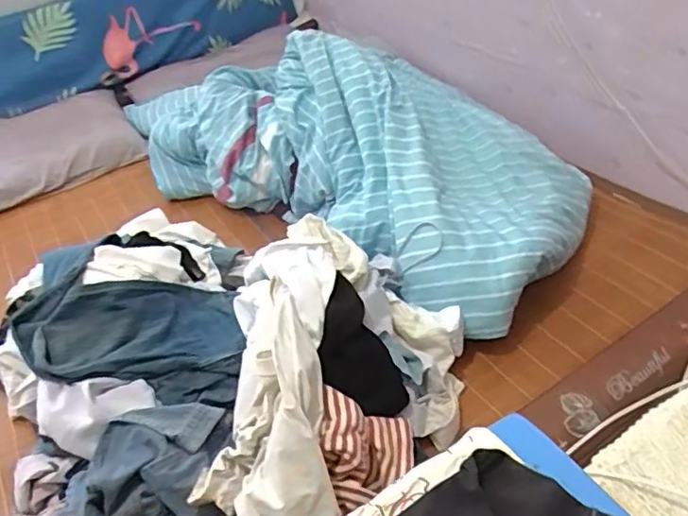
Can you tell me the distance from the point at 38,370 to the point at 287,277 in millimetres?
426

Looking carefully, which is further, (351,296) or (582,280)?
(582,280)

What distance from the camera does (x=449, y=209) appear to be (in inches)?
43.85

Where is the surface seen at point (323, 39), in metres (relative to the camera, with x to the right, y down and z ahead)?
(-0.050, -0.537, 1.394)

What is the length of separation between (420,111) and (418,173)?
0.857 feet

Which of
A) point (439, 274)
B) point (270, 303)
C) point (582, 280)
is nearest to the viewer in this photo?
point (270, 303)

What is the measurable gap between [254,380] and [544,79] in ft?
3.922

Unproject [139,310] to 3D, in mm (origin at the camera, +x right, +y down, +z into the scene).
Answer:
(-355, 91, 985)

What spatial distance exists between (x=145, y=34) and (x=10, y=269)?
1.021m

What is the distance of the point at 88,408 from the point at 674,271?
1.133 m

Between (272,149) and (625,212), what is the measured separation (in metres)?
0.854

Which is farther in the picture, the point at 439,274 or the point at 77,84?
the point at 77,84

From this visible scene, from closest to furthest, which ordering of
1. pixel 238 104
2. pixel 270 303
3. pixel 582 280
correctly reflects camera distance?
pixel 270 303 < pixel 582 280 < pixel 238 104

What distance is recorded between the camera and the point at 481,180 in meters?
1.223

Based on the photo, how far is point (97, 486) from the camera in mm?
811

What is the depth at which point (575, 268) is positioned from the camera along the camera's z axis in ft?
3.898

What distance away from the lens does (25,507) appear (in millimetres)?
891

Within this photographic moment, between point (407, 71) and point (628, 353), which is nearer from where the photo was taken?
point (628, 353)

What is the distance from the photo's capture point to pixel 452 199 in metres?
1.153

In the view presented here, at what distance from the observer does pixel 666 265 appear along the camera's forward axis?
46.69 inches

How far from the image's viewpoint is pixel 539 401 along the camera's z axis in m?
0.988

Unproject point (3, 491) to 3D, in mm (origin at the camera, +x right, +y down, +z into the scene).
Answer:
(-620, 425, 1033)

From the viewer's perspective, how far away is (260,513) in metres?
0.775
